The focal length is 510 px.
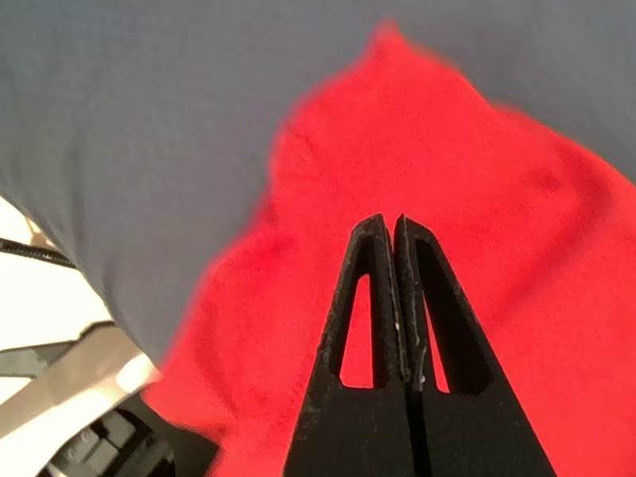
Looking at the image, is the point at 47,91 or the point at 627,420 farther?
the point at 47,91

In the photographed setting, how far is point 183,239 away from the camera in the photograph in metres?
0.239

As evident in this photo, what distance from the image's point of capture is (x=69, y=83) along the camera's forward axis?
243 mm

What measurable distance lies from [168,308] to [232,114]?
9.6 cm

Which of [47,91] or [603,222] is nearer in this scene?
[603,222]

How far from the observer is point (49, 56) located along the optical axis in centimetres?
24.4

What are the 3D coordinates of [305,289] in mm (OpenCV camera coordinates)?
(-4, 17, 170)

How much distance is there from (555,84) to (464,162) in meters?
0.089

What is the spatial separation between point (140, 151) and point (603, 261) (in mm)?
195

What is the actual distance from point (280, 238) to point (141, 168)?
0.101 meters

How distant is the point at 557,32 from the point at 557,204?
0.323 feet

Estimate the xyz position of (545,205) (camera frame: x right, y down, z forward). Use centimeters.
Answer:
(7.3, -1.1, 16.1)

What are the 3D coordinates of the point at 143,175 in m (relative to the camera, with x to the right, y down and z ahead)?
(-0.079, -0.029, 0.240)

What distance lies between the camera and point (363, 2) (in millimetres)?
224

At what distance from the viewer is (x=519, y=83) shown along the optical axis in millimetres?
217

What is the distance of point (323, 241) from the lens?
168mm

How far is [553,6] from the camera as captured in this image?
0.217 meters

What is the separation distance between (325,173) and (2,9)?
0.188 m

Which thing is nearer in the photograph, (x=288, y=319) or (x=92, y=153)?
(x=288, y=319)

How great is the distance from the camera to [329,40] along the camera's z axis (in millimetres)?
225

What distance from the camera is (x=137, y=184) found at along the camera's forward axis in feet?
0.792
